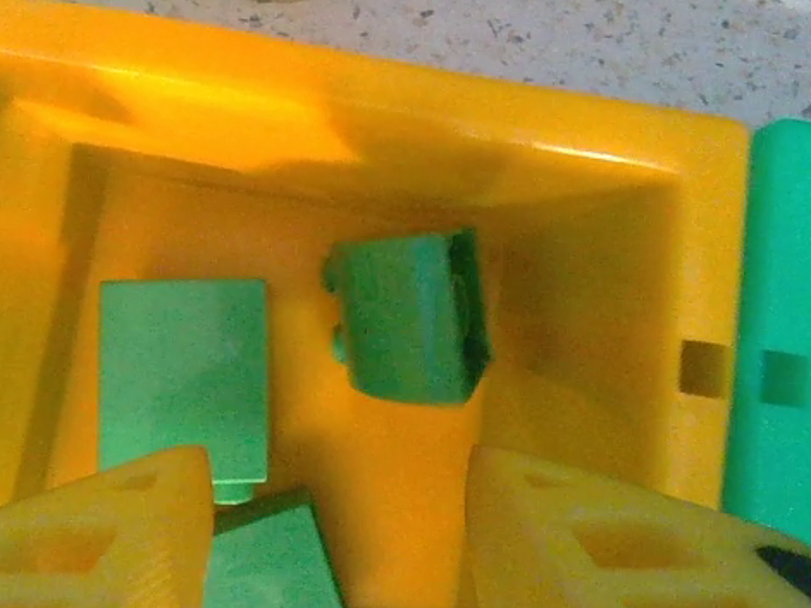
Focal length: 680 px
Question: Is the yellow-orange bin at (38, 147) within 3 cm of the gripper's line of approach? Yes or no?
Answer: no

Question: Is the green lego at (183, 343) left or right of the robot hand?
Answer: left

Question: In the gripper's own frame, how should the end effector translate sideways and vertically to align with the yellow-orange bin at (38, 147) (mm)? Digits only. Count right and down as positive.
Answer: [-55, -32]

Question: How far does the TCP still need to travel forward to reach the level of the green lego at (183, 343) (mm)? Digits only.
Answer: 37

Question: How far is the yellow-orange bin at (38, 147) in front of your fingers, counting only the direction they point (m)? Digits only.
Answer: 0.048

